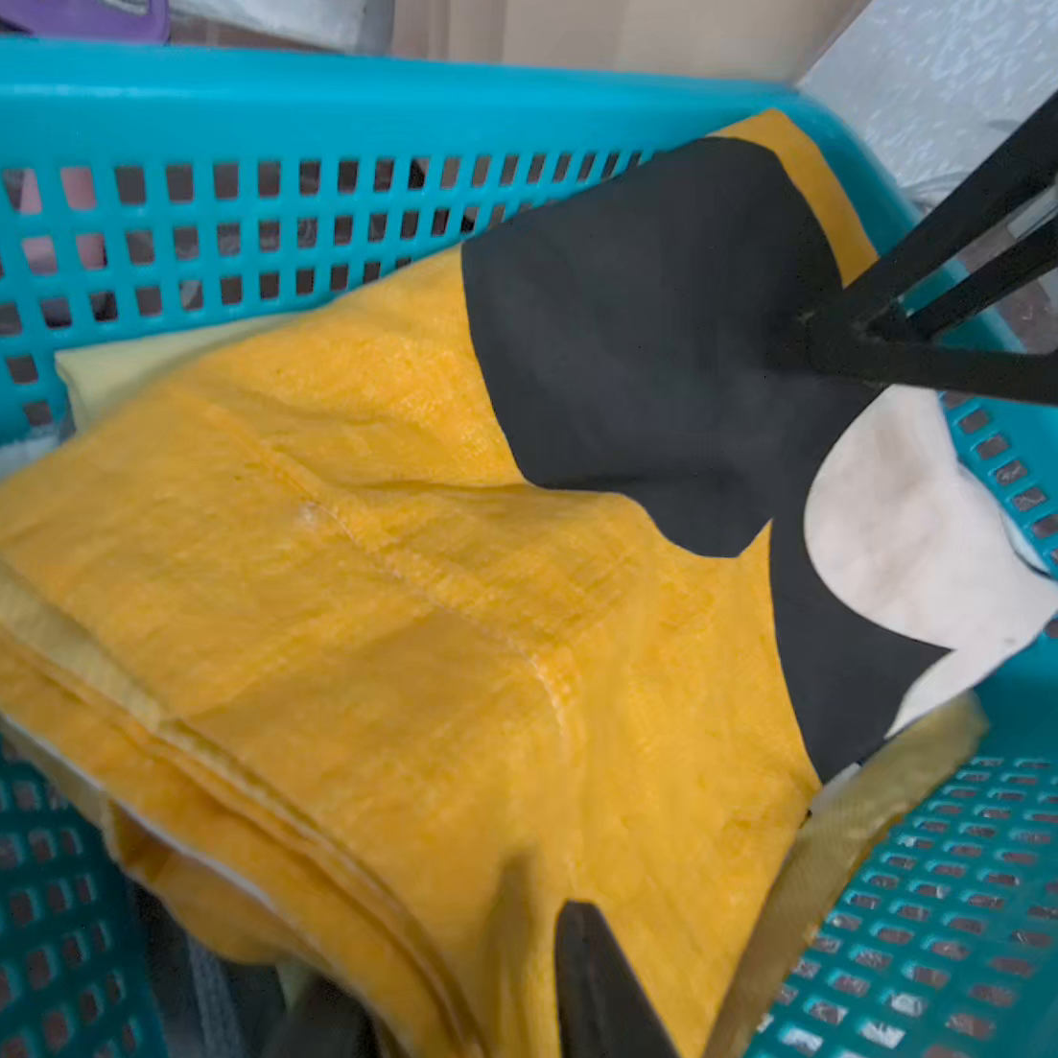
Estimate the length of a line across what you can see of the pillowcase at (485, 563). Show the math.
Physical size ≈ 18.7 cm
Edge pixels: (314, 313), (748, 945)
Size in the image = √((748 - 314)² + (945 - 313)²) = 767 px
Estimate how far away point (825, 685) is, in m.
0.205
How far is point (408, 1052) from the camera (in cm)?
7.7
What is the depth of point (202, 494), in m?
0.129
